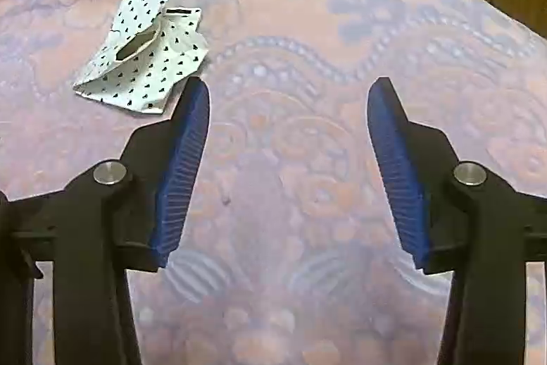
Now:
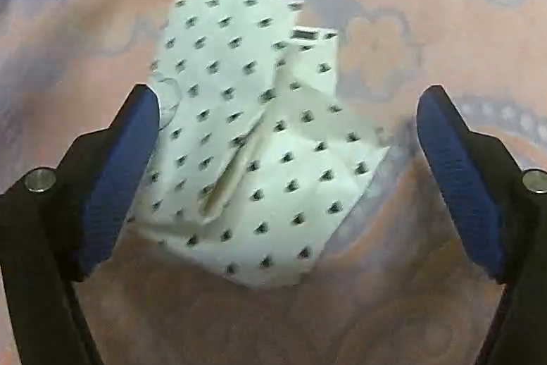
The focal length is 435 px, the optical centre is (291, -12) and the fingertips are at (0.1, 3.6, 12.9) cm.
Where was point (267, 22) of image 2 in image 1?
out of view
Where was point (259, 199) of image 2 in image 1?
[149, 76]
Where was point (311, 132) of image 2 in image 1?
[178, 48]
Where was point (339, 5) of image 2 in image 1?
out of view
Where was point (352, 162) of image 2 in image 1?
[192, 57]
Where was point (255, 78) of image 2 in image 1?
[149, 17]
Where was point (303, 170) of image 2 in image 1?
[171, 63]
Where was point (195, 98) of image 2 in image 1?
[124, 33]
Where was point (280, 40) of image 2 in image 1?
[169, 9]
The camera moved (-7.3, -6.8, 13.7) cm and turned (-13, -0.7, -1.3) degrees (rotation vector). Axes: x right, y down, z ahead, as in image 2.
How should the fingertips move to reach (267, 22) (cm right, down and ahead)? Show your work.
Match in image 1: out of view, so can't triangulate
Estimated depth ≈ 12.9 cm
Right of the camera = (x − centre x) × depth ÷ focal length = (267 − 291) × 12.9 ÷ 435 = -0.7 cm
Down from the camera = (y − centre y) × depth ÷ focal length = (22 − (-12)) × 12.9 ÷ 435 = 1.0 cm
Offset = (right, down, depth) − fingertips = (-0.7, 1.0, 12.9) − (0.1, 3.6, 12.9) = (-0.8, -2.6, 0.0) cm
Would the fingertips close on that exact spot? no
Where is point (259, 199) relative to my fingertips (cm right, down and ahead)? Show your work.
Match in image 1: (149, 76)
Lens distortion: large, but it has little effect on this depth
Without the rotation = (149, 76) rotated by (13, 0.7, 1.3) degrees = (157, -27)
Disparity in y = -27 − 199 = -226 px
Pixels from centre = -27 − (-12) = -15 px
Depth = (focal length × move down − pixels from centre × move ahead) ÷ disparity = (435 × (-6.8) − (-15) × 13.7) ÷ (-226) = (-2958 − (-205.5)) ÷ (-226) = -2752.5 ÷ (-226) = 12.2 cm
Right of the camera ≈ -1.0 cm
Down from the camera ≈ 6.5 cm
Offset = (right, down, depth) − fingertips = (-1.0, 6.5, 12.2) − (0.1, 3.6, 12.9) = (-1.1, 2.9, -0.7) cm
Would the fingertips close on that exact spot? no
